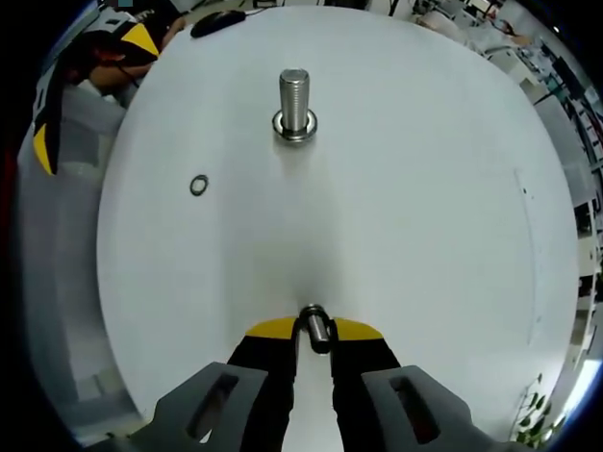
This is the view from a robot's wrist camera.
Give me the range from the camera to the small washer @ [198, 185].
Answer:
156 mm.
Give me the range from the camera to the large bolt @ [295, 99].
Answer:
115 mm.
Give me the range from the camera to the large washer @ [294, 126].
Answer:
142 mm.
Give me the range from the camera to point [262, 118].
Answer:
170 mm.
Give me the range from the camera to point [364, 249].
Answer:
147 mm.
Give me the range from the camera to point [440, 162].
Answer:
165 mm.
